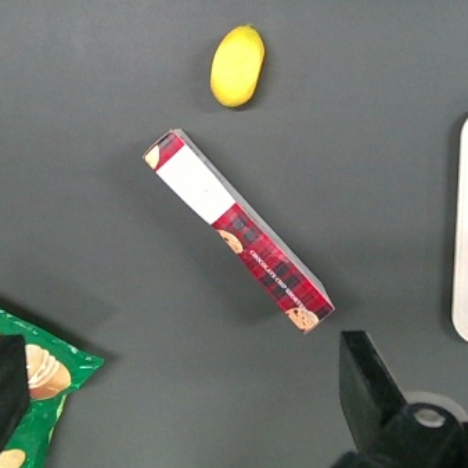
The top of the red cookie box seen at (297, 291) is 0.088 metres above the work surface.
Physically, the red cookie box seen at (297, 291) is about 0.233 metres in length.
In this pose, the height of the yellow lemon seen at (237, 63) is 0.042 metres.
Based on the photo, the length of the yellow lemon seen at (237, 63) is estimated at 0.084 metres.
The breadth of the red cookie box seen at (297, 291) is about 0.041 metres.
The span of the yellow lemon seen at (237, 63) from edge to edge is 0.048 metres.
